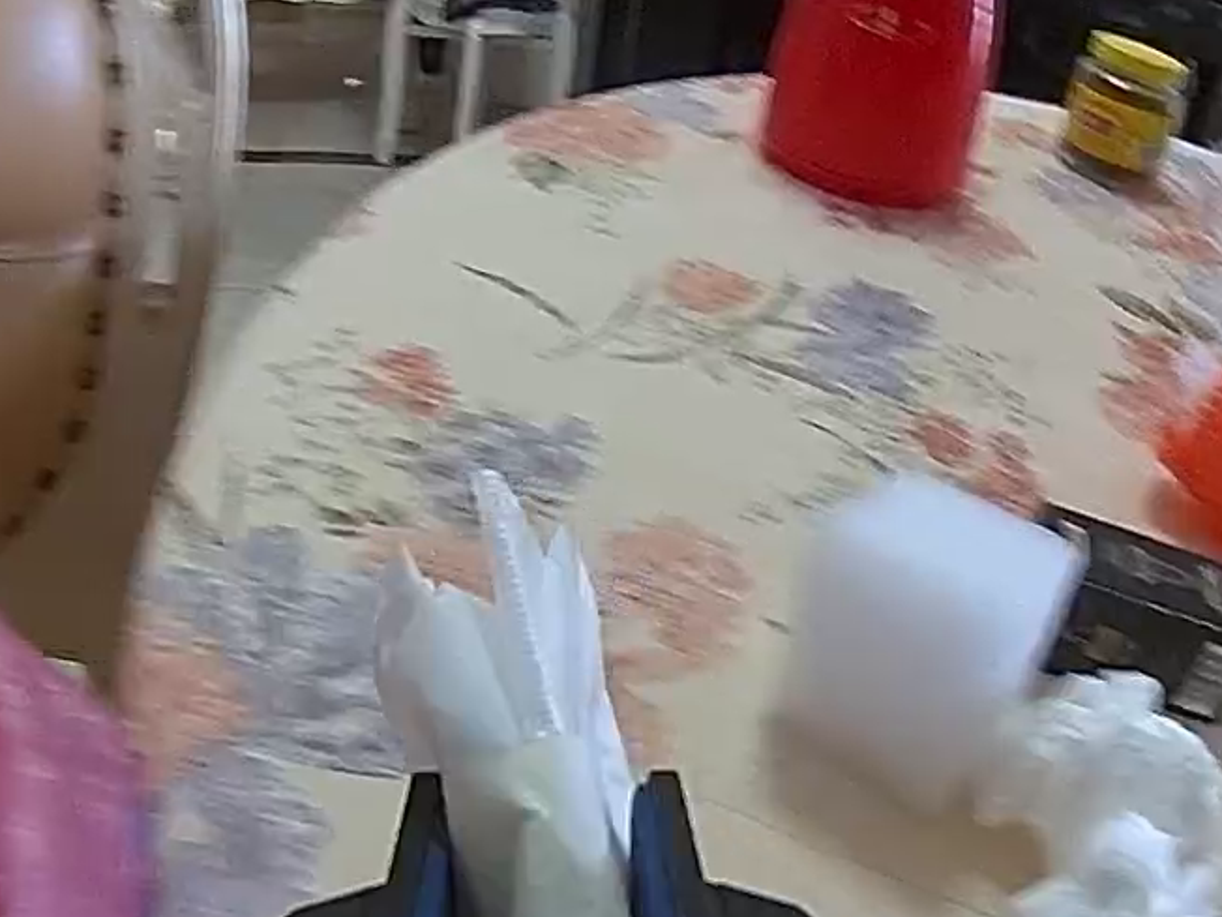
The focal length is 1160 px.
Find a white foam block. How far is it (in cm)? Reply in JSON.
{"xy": [932, 602], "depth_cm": 27.8}
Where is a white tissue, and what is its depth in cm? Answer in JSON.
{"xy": [495, 687], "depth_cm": 12.4}
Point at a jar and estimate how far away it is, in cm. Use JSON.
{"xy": [1131, 94], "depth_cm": 75.9}
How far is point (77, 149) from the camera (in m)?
0.486
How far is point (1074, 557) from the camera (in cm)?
29.1
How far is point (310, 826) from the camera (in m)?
0.276
